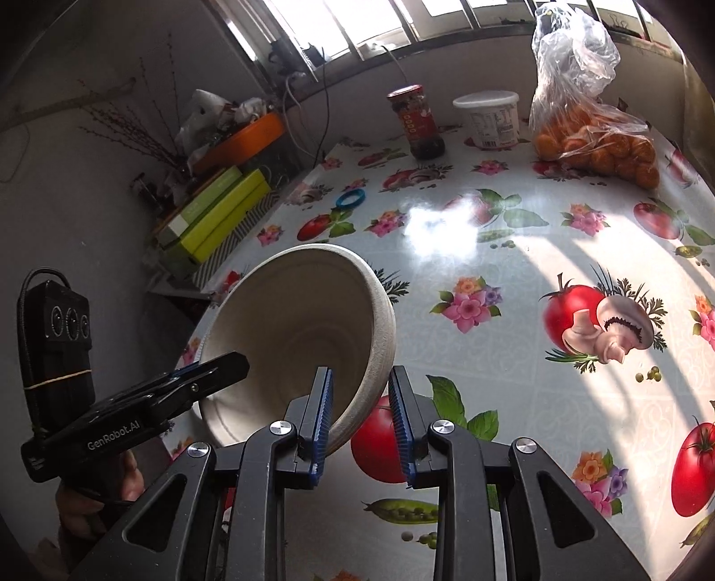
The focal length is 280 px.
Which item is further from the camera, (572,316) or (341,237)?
(341,237)

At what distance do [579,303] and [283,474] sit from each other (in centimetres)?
22.6

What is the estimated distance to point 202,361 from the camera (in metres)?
0.165

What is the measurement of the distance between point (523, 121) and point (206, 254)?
0.746 meters

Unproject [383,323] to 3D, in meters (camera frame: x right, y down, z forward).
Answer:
(0.011, 0.008, 0.116)

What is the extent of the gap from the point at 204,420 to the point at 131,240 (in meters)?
1.135

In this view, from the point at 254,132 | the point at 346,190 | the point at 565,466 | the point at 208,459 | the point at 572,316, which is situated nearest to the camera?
the point at 208,459

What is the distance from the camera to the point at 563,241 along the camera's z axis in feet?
0.675

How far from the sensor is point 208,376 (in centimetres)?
13.8

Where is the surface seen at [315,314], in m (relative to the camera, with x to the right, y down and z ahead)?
(-0.028, 0.007, 0.185)

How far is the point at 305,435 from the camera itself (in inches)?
2.99

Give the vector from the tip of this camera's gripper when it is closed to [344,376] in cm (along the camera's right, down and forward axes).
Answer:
(-0.9, 0.9, 3.7)

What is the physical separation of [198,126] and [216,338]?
0.749 metres

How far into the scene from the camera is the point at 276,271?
17.9 cm

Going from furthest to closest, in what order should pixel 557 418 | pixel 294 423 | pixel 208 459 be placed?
pixel 557 418, pixel 294 423, pixel 208 459

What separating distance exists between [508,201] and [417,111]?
0.233 m

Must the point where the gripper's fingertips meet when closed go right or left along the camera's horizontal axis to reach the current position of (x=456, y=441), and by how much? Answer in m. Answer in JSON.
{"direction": "right", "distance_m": 0.028}

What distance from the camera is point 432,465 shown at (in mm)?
66

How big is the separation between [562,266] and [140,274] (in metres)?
1.285

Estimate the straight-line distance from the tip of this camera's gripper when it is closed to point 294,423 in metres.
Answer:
0.052

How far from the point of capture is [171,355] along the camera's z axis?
3.306 feet

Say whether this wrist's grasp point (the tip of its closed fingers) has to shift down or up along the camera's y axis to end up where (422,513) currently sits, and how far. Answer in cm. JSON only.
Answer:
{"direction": "down", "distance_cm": 9.5}

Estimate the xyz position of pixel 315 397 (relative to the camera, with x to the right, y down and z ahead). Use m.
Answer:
(-0.015, 0.034, 0.096)

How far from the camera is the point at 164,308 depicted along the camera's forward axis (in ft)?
3.223

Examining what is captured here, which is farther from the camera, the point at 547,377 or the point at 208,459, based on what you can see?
the point at 547,377

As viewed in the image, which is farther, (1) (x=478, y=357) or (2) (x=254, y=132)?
(2) (x=254, y=132)

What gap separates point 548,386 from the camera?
14.6 centimetres
